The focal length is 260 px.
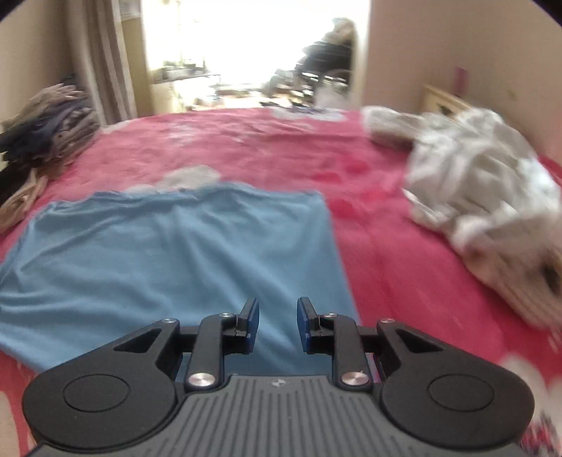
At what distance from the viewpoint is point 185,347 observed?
0.276ft

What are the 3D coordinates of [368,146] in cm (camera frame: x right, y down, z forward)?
(17.2, -19.0, 47.2)

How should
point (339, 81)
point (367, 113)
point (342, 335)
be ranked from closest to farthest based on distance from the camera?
point (342, 335)
point (367, 113)
point (339, 81)

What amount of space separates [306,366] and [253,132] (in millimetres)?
462

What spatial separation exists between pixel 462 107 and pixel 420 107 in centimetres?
46.5

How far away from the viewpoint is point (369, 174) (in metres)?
0.398

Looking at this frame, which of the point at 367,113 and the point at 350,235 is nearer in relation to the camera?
the point at 350,235

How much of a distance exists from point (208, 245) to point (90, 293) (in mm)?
136

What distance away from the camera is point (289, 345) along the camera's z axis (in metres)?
0.171

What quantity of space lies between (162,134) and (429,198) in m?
0.556

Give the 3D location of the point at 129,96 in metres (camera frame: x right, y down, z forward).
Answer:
(-1.011, -0.977, 1.331)

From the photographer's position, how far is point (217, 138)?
1.601ft

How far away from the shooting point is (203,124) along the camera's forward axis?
21.73 inches

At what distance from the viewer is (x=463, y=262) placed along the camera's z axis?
25.1 centimetres

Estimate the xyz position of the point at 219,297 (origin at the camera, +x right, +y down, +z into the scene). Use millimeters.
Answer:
(-51, 44, 206)

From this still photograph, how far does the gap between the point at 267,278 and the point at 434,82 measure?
164.6 cm

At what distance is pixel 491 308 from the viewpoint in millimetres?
202

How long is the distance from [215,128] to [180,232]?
361 millimetres

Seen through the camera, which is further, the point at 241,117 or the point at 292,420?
the point at 241,117

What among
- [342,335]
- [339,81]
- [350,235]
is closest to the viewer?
[342,335]

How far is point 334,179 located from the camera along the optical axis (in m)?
0.383

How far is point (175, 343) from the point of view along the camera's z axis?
0.257 ft

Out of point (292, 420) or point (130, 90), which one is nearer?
point (292, 420)
